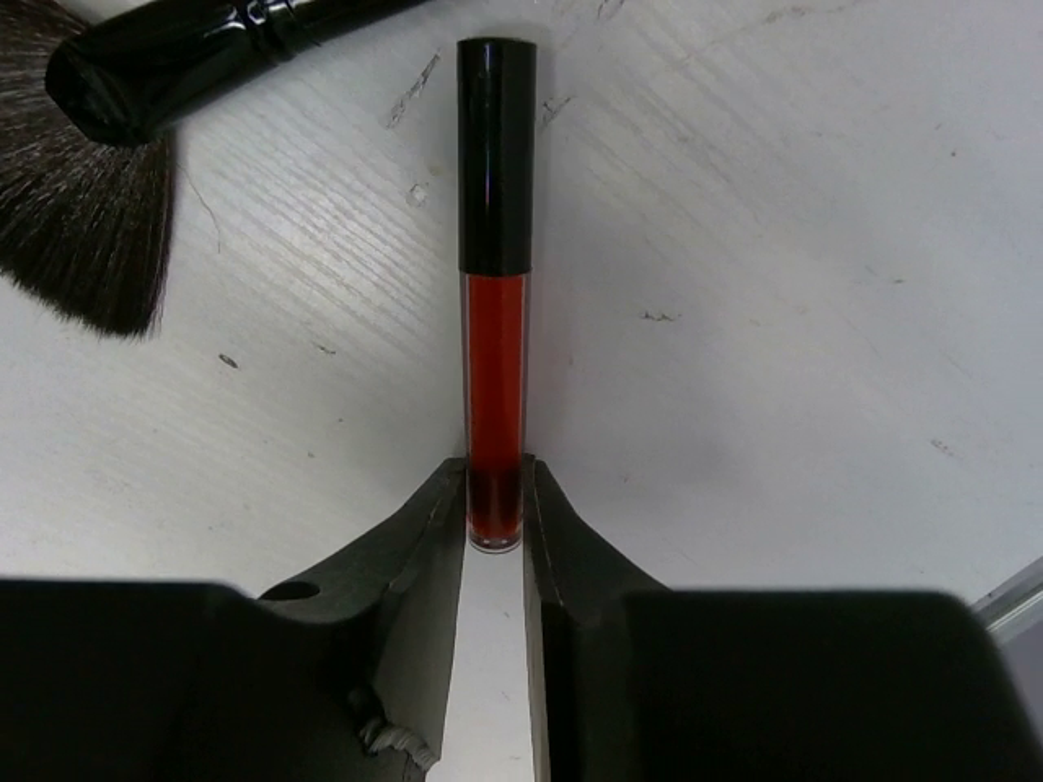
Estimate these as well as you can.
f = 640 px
**Question:** narrower than 30 millimeters, the red lip gloss tube? Answer yes or no.
**Answer:** Yes

**Question:** How long is the red lip gloss tube, measured along its longest visible side?
**Answer:** 108 millimeters

**Question:** The fan brush at 95,98 is how far from the camera?
**Answer:** 104 millimeters

